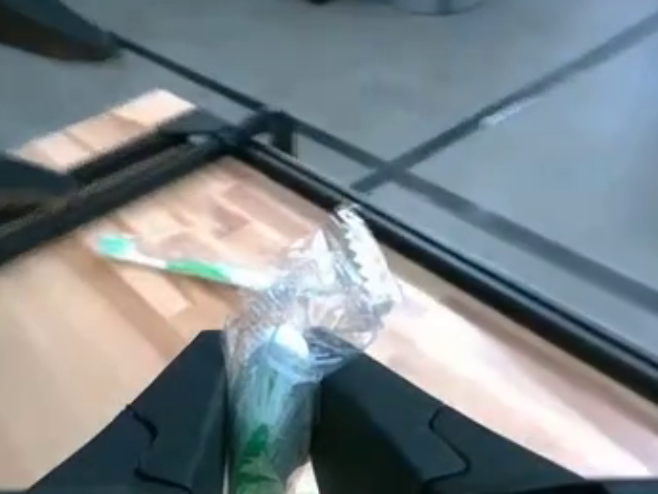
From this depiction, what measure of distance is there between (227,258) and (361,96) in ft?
7.07

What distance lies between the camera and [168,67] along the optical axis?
2.74m

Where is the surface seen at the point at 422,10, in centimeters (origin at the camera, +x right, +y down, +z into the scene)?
(44.9, -119.0, 326.3)

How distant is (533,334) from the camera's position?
0.46 metres

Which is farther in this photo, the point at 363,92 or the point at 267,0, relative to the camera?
the point at 267,0

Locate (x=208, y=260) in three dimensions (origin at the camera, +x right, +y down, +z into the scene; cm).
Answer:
(-10.1, 1.1, 50.9)

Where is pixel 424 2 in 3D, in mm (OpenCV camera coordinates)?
(460, -1232, 3274)

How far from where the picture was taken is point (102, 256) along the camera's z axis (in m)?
0.51

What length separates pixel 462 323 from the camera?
0.47 m

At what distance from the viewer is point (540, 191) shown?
2.08 metres

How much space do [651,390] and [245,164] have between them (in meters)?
0.39

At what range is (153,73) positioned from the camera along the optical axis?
2.70 meters

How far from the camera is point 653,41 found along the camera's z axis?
2.96m

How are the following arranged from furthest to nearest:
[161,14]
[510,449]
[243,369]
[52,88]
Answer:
[161,14], [52,88], [243,369], [510,449]

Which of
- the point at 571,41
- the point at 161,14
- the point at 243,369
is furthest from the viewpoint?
the point at 161,14

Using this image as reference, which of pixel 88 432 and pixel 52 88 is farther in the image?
pixel 52 88

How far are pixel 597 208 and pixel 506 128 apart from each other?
1.677 ft

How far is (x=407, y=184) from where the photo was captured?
2.08m

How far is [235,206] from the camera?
0.57 meters

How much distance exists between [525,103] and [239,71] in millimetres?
1174

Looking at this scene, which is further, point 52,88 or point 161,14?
point 161,14

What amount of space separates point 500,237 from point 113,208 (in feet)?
4.93

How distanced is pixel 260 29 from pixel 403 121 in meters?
1.11
